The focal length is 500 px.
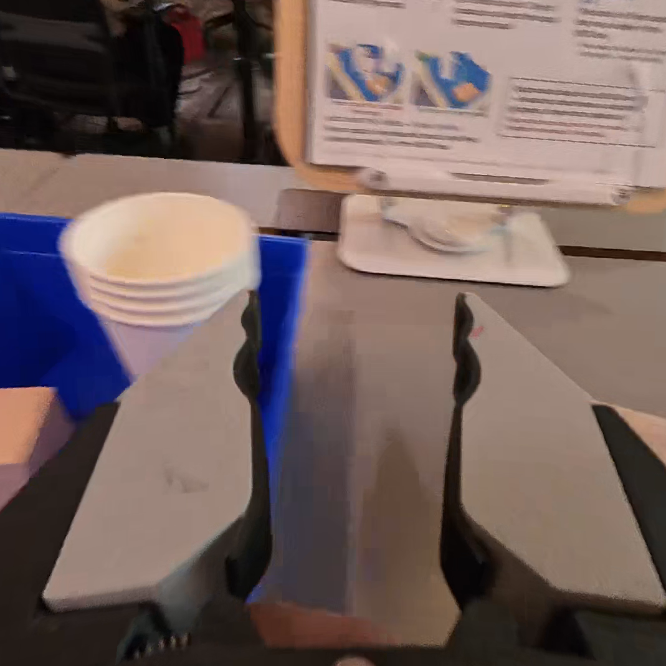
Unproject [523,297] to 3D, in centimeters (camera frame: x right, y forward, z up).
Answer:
(18.2, 46.2, 3.4)

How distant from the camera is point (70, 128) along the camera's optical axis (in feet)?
8.221

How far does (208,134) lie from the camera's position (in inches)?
107.02

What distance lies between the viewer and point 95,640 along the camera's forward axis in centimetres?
5.8

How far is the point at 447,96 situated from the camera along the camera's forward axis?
0.369m

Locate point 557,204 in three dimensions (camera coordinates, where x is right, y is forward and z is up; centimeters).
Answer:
(18.1, 39.0, 10.3)

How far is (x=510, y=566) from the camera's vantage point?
64 millimetres

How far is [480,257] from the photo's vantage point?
0.506 meters

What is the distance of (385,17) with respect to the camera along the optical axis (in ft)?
1.158

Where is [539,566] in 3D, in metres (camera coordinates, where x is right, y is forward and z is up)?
(0.027, 0.063, -0.030)

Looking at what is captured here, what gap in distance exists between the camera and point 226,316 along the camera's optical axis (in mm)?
119

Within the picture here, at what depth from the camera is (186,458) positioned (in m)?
0.081

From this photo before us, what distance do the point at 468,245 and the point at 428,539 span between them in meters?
0.320
